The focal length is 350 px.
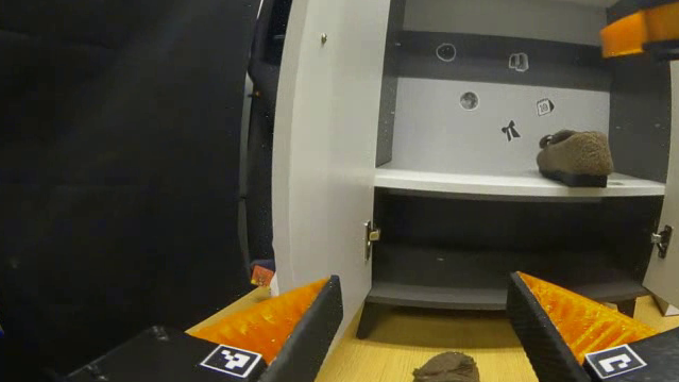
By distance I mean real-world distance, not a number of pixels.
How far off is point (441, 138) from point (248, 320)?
0.66 meters

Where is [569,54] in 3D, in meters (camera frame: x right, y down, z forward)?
(0.489, -0.324, 0.553)

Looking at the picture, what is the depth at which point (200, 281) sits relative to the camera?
3.300 feet

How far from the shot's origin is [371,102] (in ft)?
1.33

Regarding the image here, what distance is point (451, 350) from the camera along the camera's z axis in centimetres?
45.7

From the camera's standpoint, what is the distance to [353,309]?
39.5cm

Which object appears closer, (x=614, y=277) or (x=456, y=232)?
(x=614, y=277)

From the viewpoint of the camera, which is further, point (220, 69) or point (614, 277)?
point (220, 69)

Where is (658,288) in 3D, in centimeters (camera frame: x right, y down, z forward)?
(43.1, 19.9, 31.3)

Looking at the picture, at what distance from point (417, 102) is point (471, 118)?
4.93 inches

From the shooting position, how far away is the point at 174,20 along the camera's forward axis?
745mm

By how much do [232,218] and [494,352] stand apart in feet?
2.97

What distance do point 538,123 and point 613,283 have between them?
420 millimetres

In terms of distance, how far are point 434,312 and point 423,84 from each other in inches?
20.81

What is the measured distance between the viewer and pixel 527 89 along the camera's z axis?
60.9cm

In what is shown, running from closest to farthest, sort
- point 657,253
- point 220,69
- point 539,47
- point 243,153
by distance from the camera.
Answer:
point 657,253 < point 539,47 < point 220,69 < point 243,153

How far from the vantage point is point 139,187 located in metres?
0.79

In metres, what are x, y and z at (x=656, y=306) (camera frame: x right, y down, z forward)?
(0.521, 0.284, 0.378)

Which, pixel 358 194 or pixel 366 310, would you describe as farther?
pixel 366 310

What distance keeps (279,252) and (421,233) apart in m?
0.48

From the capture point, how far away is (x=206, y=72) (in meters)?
0.90

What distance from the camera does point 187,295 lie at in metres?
0.96

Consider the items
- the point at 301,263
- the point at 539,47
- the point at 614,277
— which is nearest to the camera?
the point at 301,263
